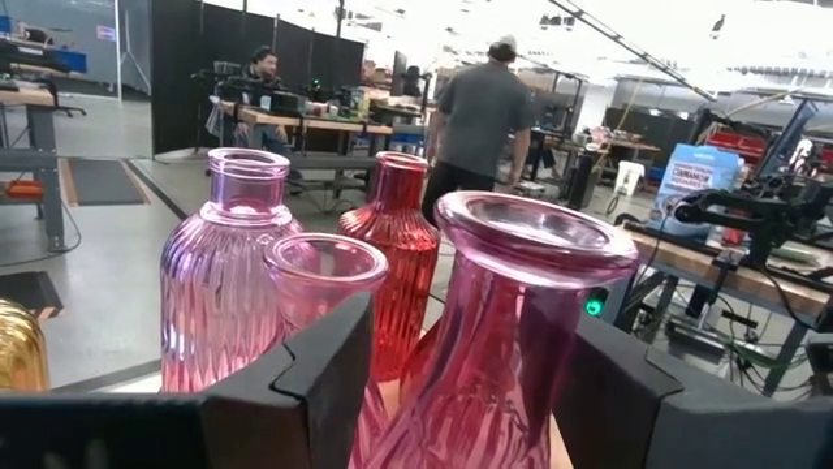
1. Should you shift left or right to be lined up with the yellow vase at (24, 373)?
Left
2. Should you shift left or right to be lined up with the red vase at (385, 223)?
Left
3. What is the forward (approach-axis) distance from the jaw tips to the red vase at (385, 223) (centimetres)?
11.9 centimetres
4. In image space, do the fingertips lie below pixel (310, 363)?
No
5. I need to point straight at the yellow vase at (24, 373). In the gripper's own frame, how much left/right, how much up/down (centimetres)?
Left by 12.8 centimetres, down by 2.5 centimetres
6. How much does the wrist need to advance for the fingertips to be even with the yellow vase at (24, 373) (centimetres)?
0.6 centimetres
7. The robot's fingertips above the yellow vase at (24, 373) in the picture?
Yes
